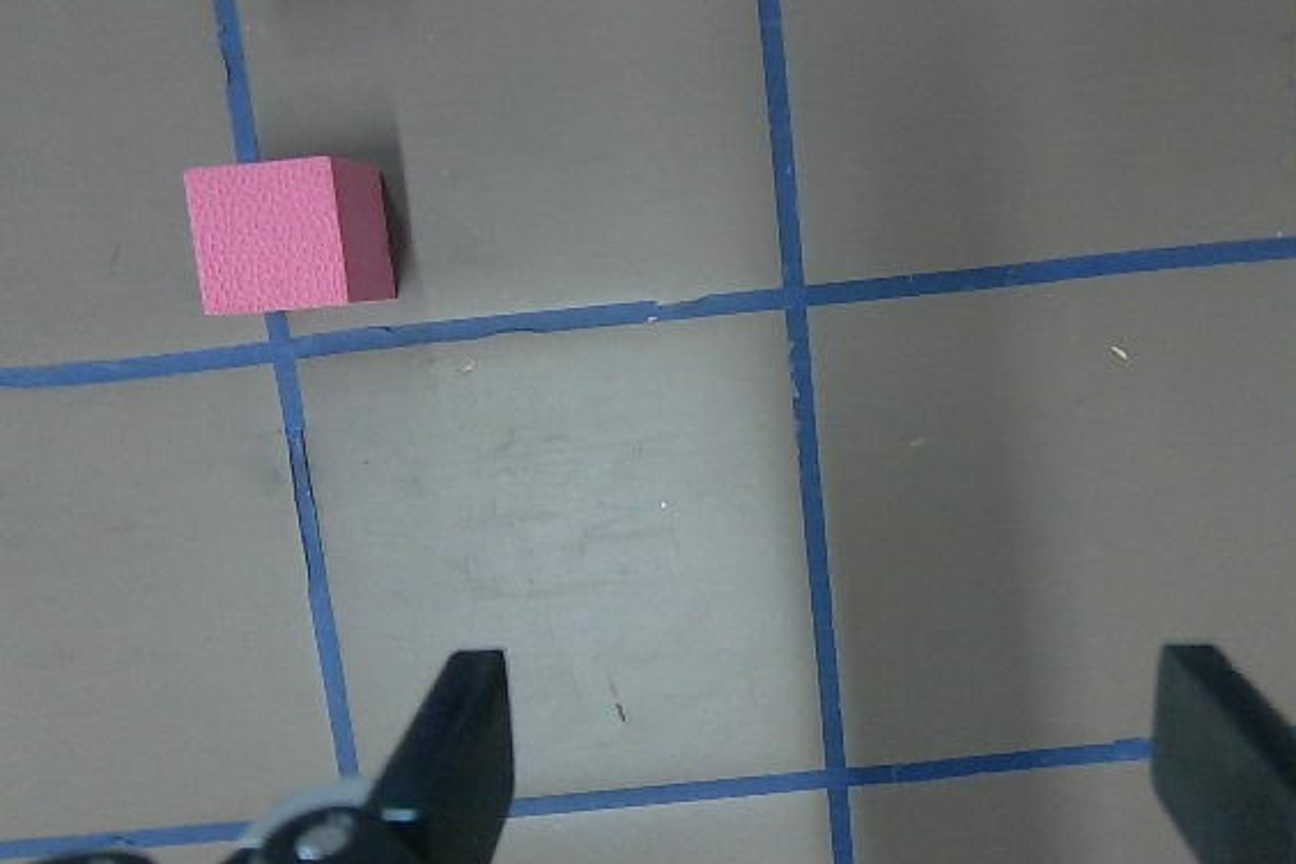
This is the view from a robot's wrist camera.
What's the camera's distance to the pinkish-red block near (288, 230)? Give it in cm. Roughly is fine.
43

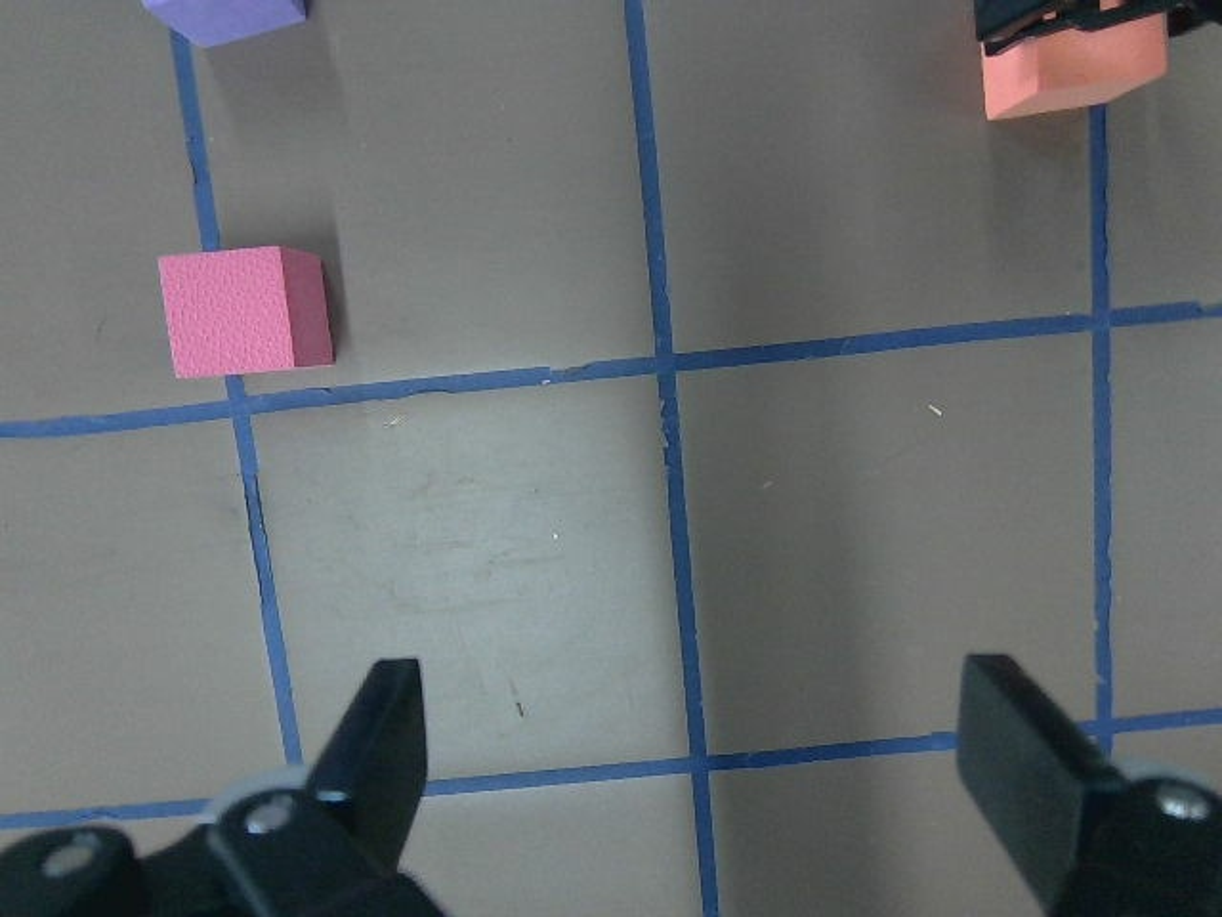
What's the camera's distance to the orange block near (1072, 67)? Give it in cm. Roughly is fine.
41

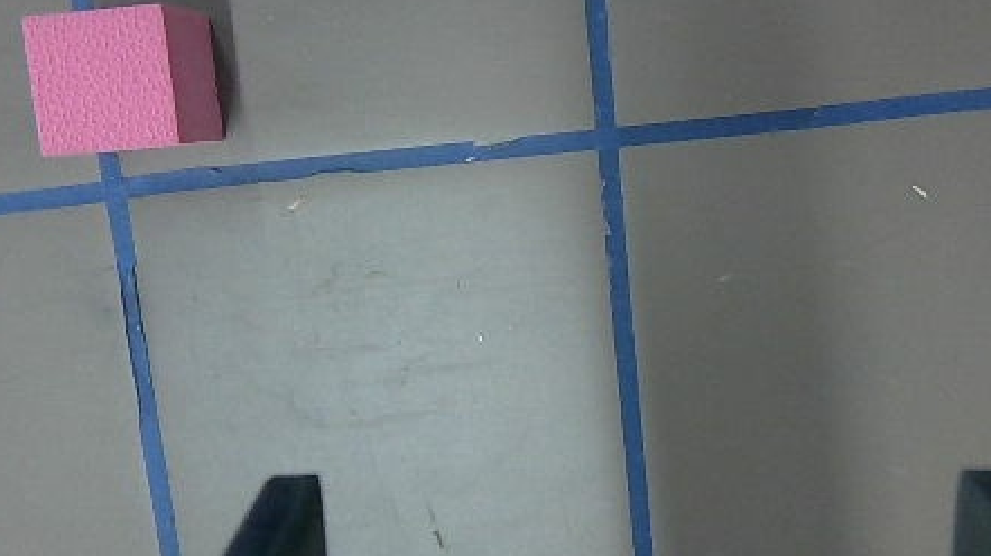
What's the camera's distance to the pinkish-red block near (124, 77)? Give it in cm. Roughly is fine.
44

